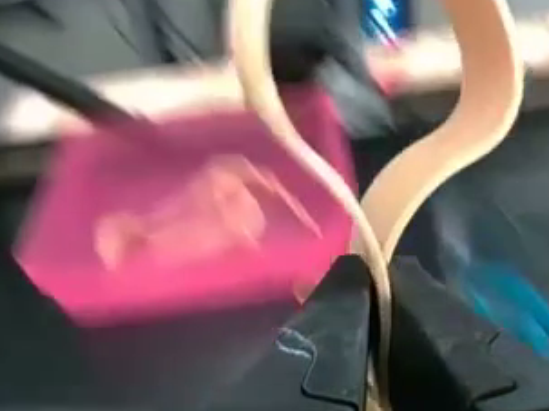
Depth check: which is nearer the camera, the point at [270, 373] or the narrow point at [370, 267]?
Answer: the point at [270, 373]
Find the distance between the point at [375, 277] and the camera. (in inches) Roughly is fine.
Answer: approx. 4 in
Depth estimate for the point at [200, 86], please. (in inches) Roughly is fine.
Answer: approx. 28 in
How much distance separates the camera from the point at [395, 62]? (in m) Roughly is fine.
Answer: approx. 0.68 m
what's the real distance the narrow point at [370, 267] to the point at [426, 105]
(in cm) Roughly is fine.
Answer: approx. 55 cm
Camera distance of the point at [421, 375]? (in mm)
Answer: approx. 76 mm
